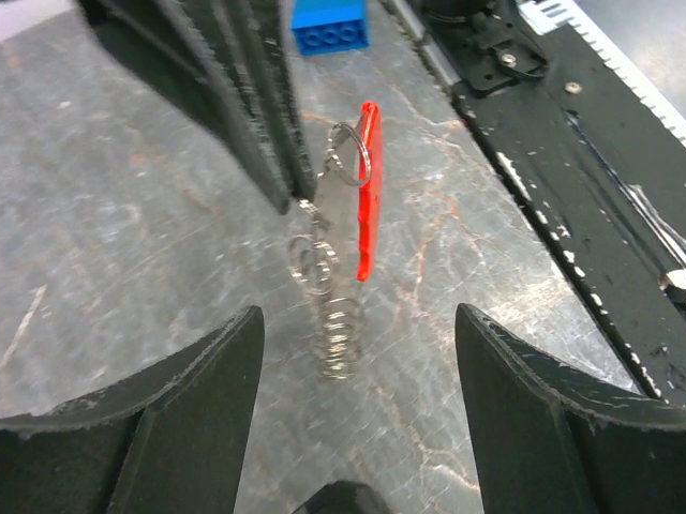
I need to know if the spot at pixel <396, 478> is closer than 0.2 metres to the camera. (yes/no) No.
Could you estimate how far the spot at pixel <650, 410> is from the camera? 0.067 metres.
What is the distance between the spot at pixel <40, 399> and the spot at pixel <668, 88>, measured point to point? 0.522 metres.
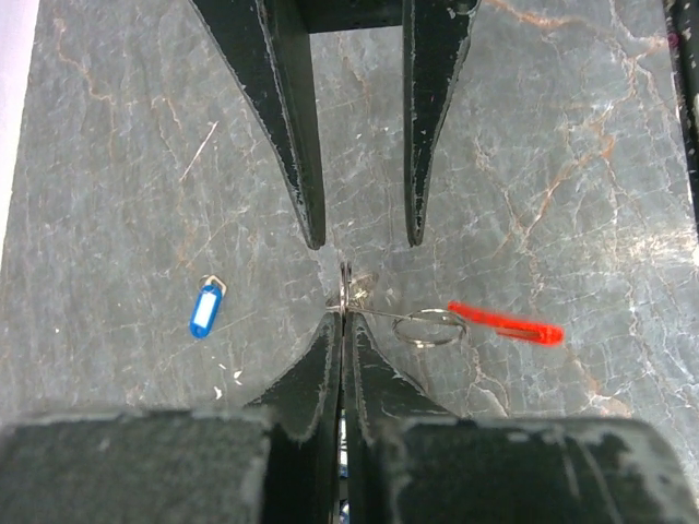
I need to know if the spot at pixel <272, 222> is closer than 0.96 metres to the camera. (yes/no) Yes.
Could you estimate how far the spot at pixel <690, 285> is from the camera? 0.271 metres.
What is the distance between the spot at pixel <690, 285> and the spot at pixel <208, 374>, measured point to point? 0.358 metres.
